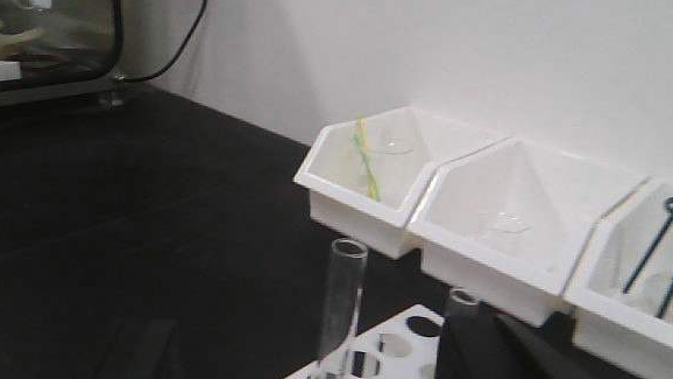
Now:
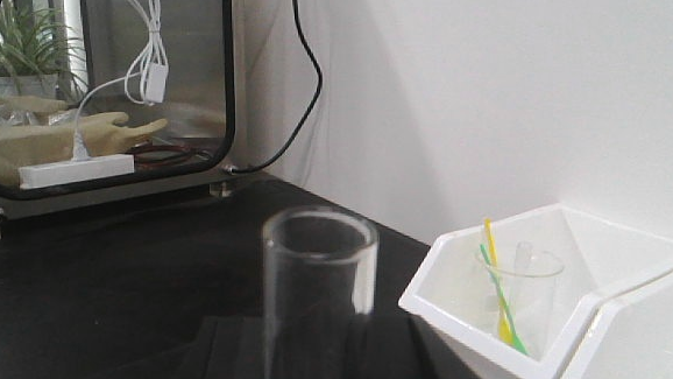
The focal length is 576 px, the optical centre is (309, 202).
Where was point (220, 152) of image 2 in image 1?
[109, 61]
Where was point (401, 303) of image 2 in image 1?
[295, 180]
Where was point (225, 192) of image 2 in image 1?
[115, 101]
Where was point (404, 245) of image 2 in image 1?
[289, 146]
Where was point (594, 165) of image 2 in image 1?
[437, 73]
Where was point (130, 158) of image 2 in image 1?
[16, 64]
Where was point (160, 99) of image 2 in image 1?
[48, 5]
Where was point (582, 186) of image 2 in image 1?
[428, 90]
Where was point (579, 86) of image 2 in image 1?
[427, 9]
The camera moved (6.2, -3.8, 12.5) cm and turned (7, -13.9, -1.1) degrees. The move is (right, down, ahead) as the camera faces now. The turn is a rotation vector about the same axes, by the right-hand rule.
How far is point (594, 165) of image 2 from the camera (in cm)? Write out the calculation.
Match in image 1: (437, 73)
Lens distortion: small
Without the rotation = (437, 73) rotated by (-7, 13.9, 1.1) degrees = (593, 142)
Shift in y = 142 - 165 = -23 px
Pixels from centre = 142 - 202 = -60 px
Depth = (focal length * move down - pixels from centre * move ahead) / shift = (576 * (-3.8) - (-60) * 12.5) / (-23) = (-2188.8 - (-750)) / (-23) = -1438.8 / (-23) = 62.6 cm
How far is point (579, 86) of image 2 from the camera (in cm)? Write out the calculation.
Match in image 1: (427, 9)
Lens distortion: small
Without the rotation = (427, 9) rotated by (-7, 13.9, 1.1) degrees = (580, 76)
Shift in y = 76 - 86 = -10 px
Pixels from centre = 76 - 202 = -126 px
Depth = (focal length * move down - pixels from centre * move ahead) / shift = (576 * (-3.8) - (-126) * 12.5) / (-10) = (-2188.8 - (-1575)) / (-10) = -613.8 / (-10) = 61.4 cm
